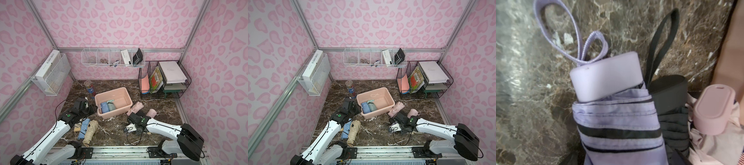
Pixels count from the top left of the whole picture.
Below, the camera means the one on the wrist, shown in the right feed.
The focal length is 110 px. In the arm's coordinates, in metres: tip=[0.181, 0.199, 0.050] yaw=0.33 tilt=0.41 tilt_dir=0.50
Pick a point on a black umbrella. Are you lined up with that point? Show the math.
Black umbrella: at (672, 99)
Where the gripper would land: (624, 159)
Error right in the picture ≈ 0.051 m
Error up in the picture ≈ 0.042 m
Picture right, in the arm's axes = (cos(yaw), sin(yaw)) = (cos(0.33), sin(0.33)) = (0.946, 0.324)
Picture up, in the arm's axes = (-sin(yaw), cos(yaw)) = (-0.324, 0.946)
Move = error right × picture right + error up × picture up = 0.051 × (0.946, 0.324) + 0.042 × (-0.324, 0.946) = (0.035, 0.056) m
Target = tip + move = (0.181, 0.199) + (0.035, 0.056) = (0.216, 0.255) m
Length of the move = √(0.035² + 0.056²) = 0.066 m
Lined up (within 0.02 m)? 0.066 ≥ 0.02, so no
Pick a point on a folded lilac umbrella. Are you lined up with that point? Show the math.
Folded lilac umbrella: at (619, 129)
Where the gripper would land: (624, 159)
Error right in the picture ≈ -0.006 m
Error up in the picture ≈ 0.032 m
Picture right, in the arm's axes = (cos(yaw), sin(yaw)) = (cos(0.33), sin(0.33)) = (0.946, 0.324)
Picture up, in the arm's axes = (-sin(yaw), cos(yaw)) = (-0.324, 0.946)
Move = error right × picture right + error up × picture up = -0.006 × (0.946, 0.324) + 0.032 × (-0.324, 0.946) = (-0.016, 0.028) m
Target = tip + move = (0.181, 0.199) + (-0.016, 0.028) = (0.165, 0.227) m
Length of the move = √((-0.016)² + 0.028²) = 0.032 m
Lined up (within 0.02 m)? 0.032 ≥ 0.02, so no
